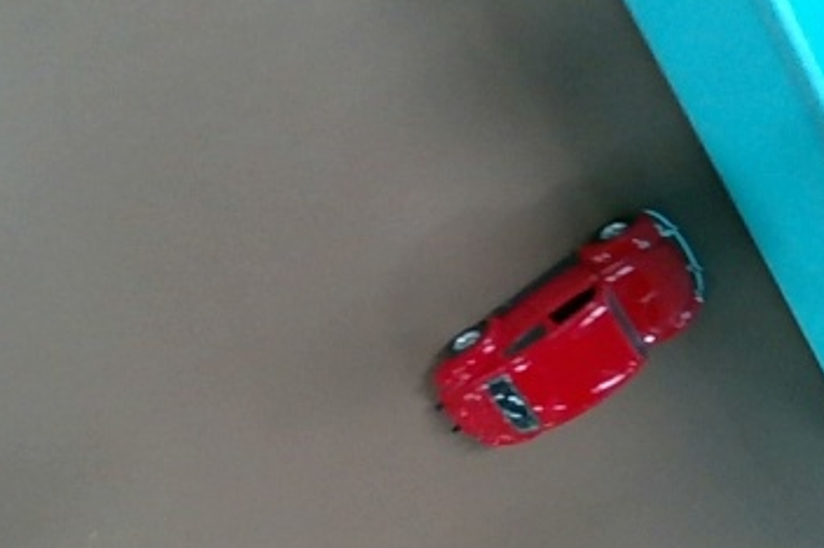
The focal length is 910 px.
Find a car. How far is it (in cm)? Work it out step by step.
Location: (555, 350)
Opposite edges: (451, 424), (692, 249)
Apparent size = √((692 - 451)² + (424 - 249)²) = 298 px
Actual size ≈ 11.1 cm
Depth = focal length · actual size / apparent size = 910 · 11.1 / 298 = 33.9 cm
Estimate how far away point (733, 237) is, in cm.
35.9
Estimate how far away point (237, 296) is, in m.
0.331
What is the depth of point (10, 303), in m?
0.318
